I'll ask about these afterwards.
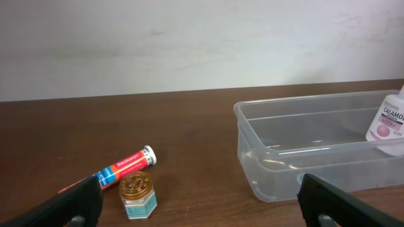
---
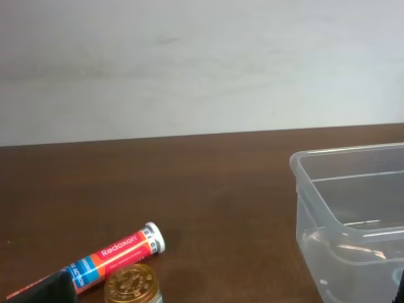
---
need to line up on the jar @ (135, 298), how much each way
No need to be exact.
Left by 8 cm, down by 12 cm
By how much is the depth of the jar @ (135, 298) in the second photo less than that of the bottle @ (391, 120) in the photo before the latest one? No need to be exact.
9 cm
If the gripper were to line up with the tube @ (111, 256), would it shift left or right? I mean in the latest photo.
Left
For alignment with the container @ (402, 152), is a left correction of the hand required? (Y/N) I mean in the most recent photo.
N
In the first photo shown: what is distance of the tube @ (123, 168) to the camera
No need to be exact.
31 cm
